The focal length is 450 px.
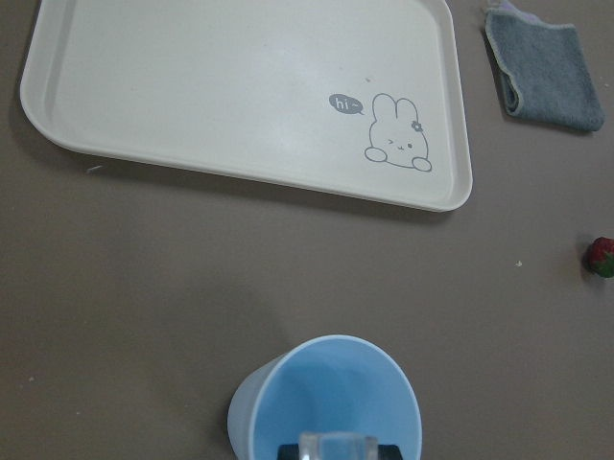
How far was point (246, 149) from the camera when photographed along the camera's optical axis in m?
0.292

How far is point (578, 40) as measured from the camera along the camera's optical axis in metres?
0.470

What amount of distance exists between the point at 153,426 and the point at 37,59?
212 millimetres

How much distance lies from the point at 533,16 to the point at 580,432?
39.2 cm

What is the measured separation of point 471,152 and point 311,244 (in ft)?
0.574

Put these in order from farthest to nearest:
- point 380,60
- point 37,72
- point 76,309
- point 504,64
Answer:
point 504,64
point 380,60
point 37,72
point 76,309

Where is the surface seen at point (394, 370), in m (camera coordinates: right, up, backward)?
(0.039, -0.061, -0.197)

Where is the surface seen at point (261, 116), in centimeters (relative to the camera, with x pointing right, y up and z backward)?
(-3.1, 7.9, -30.4)

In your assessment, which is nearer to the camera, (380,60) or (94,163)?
(94,163)

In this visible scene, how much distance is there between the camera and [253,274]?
0.887ft

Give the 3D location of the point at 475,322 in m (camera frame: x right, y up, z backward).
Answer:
(0.122, -0.065, -0.324)

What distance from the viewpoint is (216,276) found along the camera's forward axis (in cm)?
26.2

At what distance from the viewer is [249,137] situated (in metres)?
0.296

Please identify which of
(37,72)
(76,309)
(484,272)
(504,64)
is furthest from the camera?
(504,64)

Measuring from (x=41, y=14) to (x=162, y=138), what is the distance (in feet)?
0.320

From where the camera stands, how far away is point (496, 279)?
34.4 cm

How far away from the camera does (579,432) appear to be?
1.087 feet

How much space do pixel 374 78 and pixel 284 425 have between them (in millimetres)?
262

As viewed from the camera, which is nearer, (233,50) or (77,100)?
(77,100)

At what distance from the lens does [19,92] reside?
0.249m

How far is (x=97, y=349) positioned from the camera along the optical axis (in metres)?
0.227

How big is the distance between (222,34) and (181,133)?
8.5 centimetres

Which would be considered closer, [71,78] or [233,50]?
[71,78]
